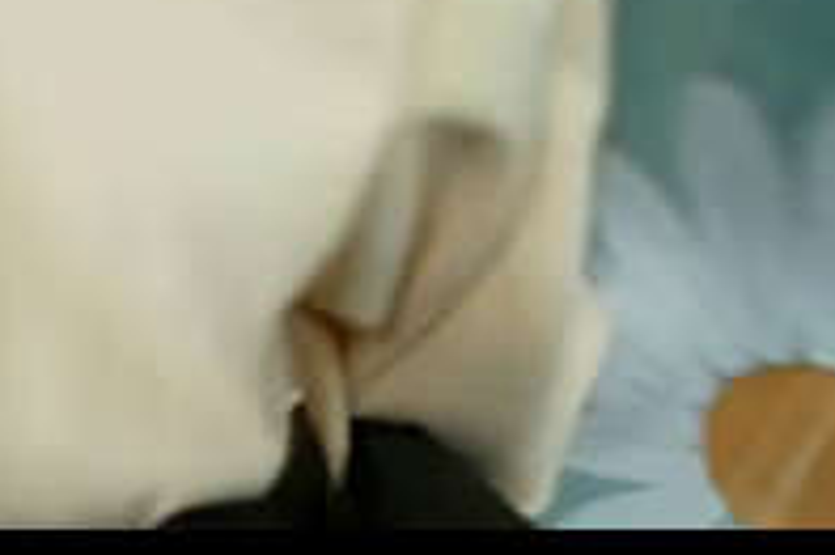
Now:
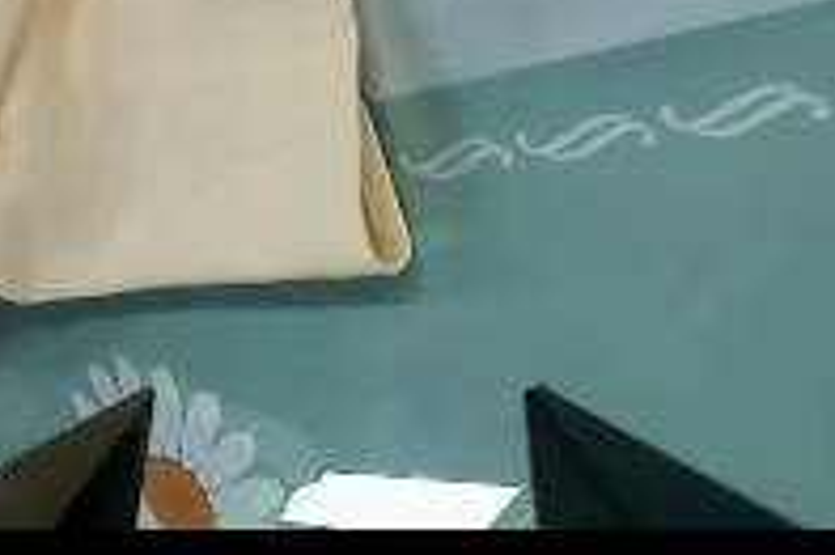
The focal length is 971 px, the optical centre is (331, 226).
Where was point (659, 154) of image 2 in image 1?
out of view
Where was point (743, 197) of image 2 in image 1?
out of view
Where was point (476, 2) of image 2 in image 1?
out of view
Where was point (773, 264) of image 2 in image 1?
out of view
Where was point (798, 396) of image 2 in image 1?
out of view
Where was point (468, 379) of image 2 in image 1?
out of view
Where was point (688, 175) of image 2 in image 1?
out of view
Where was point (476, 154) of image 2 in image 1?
out of view
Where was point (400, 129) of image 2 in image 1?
out of view
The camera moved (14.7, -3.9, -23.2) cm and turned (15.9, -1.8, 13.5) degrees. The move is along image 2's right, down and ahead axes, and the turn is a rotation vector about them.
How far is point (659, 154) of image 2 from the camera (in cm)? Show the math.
Match in image 1: out of view, so can't triangulate
Estimated depth ≈ 21.7 cm
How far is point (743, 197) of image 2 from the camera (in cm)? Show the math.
Match in image 1: out of view, so can't triangulate
Estimated depth ≈ 20.9 cm
